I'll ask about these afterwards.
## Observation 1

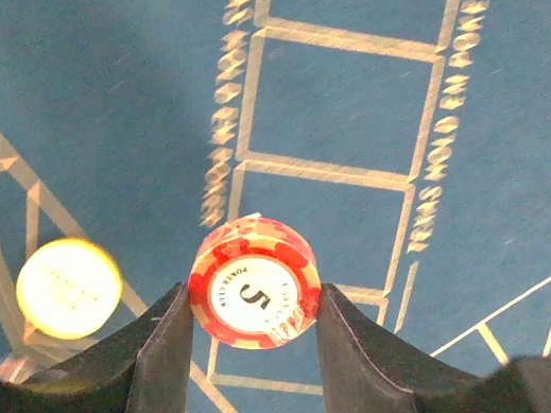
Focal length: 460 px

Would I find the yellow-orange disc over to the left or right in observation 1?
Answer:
Left
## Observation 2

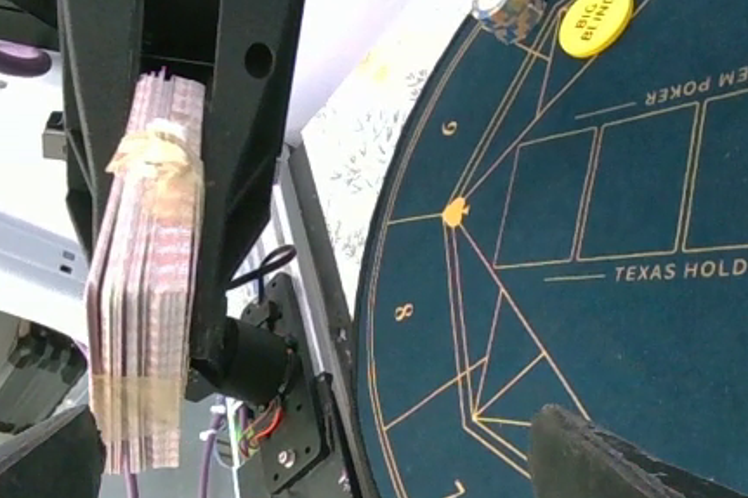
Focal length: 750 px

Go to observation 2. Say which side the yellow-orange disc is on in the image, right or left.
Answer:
Right
